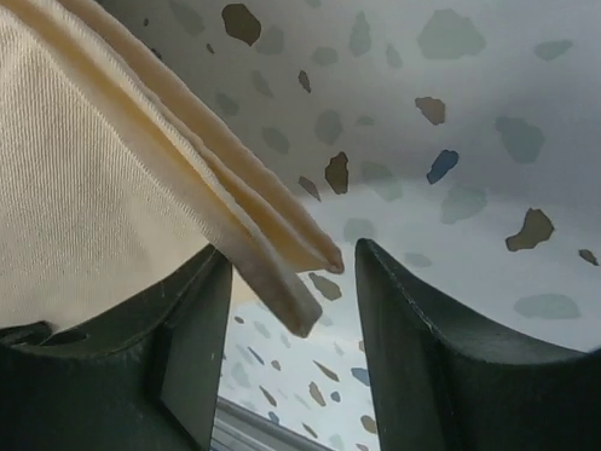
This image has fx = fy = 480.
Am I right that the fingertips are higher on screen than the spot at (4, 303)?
yes
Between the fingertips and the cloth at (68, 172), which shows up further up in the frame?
the cloth at (68, 172)
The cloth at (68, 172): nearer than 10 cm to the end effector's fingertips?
yes
